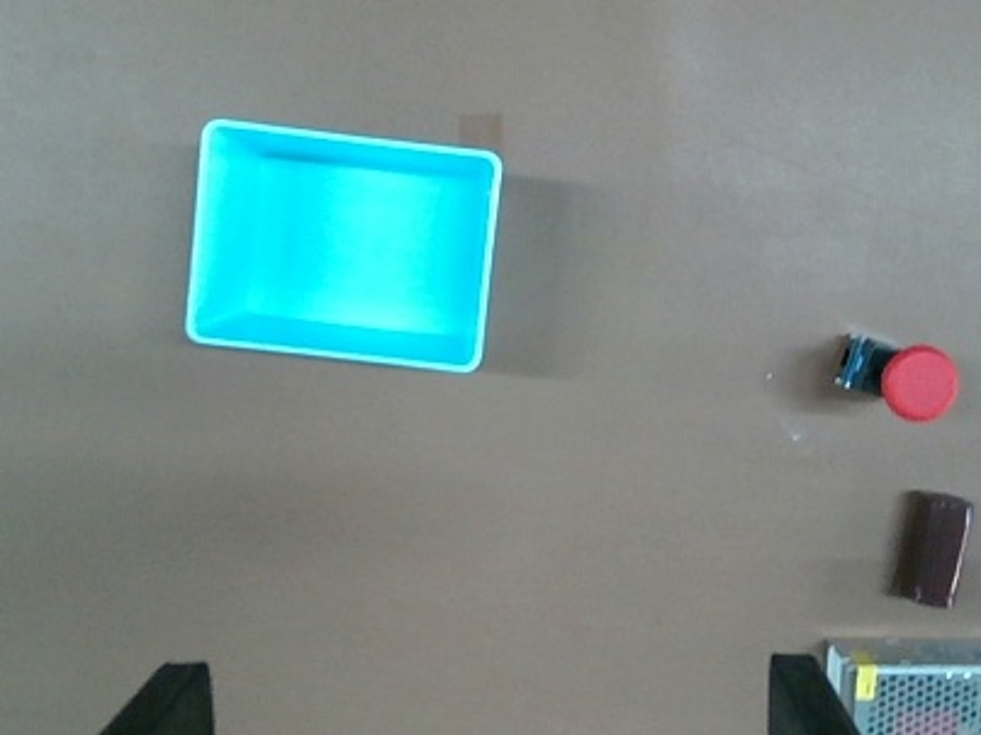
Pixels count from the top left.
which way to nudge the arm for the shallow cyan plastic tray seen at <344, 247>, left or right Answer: left
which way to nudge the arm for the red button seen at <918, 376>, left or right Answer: right
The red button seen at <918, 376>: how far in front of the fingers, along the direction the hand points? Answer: around 0.311 m
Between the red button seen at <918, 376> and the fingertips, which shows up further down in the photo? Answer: the fingertips
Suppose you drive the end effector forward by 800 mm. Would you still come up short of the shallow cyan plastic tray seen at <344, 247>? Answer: no
